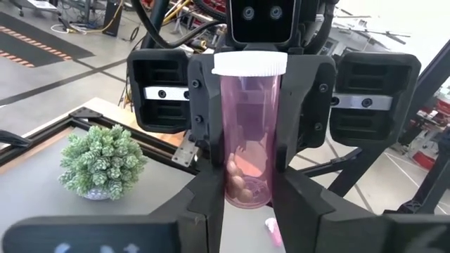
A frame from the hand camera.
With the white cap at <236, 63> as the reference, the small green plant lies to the left in the picture.
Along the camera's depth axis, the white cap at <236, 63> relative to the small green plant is closer.
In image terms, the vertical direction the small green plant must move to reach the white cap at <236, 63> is up.
